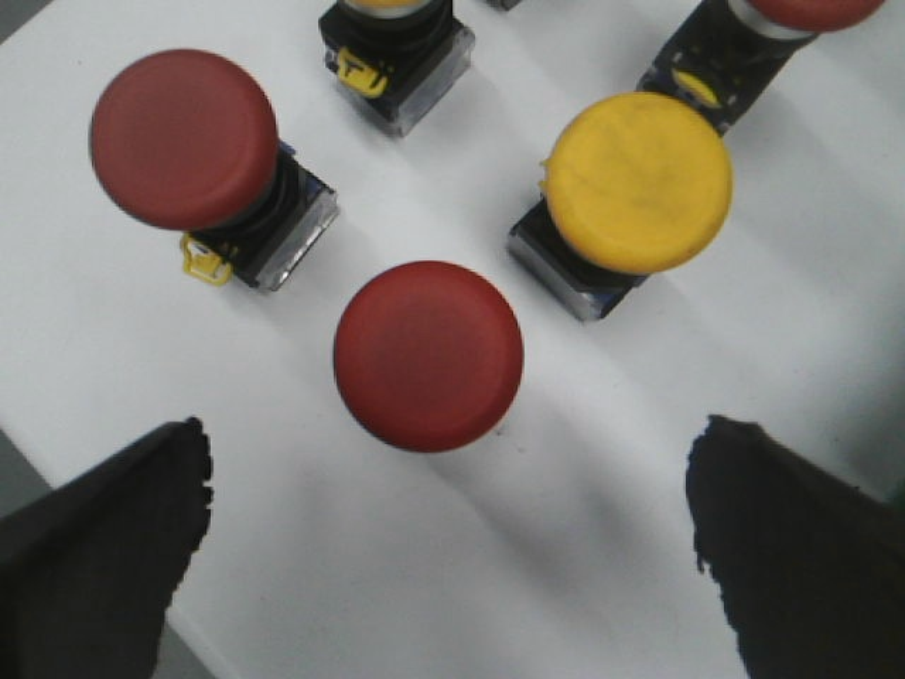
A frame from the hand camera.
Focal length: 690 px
Q: From the wrist camera, does the yellow button seen at (639,169) show up left or right of the gripper?
A: Right.
Q: How far up or down in the gripper frame must the TCP shift to be aligned with the red button seen at (429,338)?
A: Up by 1.8 cm.
Q: In the wrist-mounted camera's frame, is an up or a down shift needed to point at the yellow button seen at (639,169)?
A: Up.
Q: To get my fingers lined up with the red button seen at (429,338), which way and how far do I move sideways?
A: Left by 0.4 cm.
